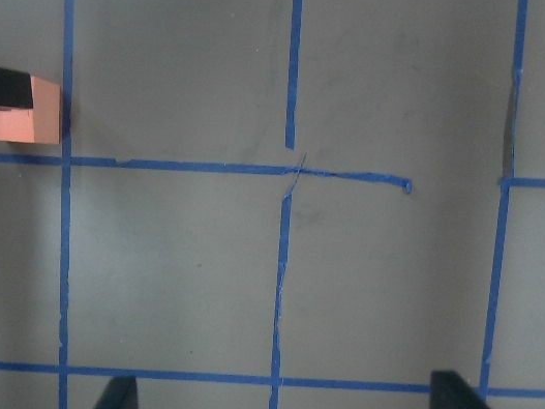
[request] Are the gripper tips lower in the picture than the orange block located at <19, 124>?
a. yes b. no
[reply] a
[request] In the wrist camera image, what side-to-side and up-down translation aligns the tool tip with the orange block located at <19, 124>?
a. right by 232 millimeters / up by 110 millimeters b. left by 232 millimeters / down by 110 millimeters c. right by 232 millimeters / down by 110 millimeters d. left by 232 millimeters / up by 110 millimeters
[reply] d
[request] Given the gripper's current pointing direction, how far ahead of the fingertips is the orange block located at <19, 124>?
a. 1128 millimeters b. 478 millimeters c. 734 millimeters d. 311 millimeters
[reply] d
